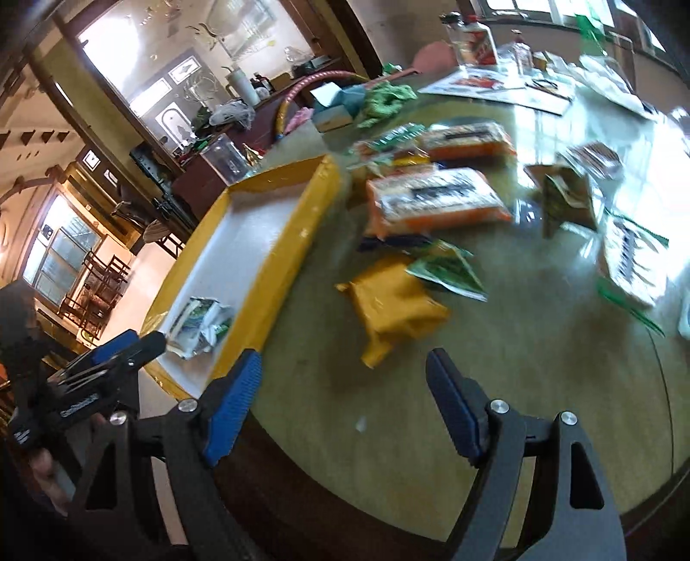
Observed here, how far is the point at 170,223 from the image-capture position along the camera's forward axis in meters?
1.167

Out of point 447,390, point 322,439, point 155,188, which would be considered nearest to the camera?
point 447,390

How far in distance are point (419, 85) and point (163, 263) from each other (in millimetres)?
3284

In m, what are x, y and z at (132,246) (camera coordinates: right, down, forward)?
(-3.725, -0.673, 3.573)

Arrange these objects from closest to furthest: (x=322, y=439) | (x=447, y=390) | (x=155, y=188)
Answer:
1. (x=447, y=390)
2. (x=322, y=439)
3. (x=155, y=188)

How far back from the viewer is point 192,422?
62mm

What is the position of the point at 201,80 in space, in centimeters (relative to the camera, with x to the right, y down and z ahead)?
(-213.8, -308.5, 267.9)

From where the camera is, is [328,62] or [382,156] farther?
[328,62]

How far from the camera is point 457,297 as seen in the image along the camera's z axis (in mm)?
210

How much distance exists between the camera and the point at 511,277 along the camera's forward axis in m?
0.194

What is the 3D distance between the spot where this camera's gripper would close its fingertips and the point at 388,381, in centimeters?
8.8

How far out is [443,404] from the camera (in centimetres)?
8.5

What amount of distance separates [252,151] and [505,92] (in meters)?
0.602

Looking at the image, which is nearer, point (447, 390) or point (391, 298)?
point (447, 390)

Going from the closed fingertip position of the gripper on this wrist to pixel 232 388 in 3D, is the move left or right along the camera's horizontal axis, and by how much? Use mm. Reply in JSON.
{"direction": "left", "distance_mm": 39}

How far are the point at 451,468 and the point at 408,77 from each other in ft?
2.715

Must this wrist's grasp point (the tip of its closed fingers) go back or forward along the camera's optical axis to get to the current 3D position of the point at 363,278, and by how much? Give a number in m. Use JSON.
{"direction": "forward", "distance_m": 0.069}

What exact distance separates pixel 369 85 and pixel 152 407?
2273 mm

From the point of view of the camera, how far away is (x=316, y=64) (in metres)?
1.203

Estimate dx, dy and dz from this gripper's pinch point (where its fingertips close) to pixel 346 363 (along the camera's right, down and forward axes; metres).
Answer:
(0.002, 0.032, 0.094)

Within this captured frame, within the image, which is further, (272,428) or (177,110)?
(177,110)

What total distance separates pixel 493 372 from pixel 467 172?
17.1cm

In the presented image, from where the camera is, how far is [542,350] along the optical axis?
152 millimetres

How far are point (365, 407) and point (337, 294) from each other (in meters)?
0.118

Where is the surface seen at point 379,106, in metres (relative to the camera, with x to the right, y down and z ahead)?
(0.066, -0.322, 0.398)

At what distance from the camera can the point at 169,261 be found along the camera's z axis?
2632 mm

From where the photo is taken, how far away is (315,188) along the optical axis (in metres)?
0.268
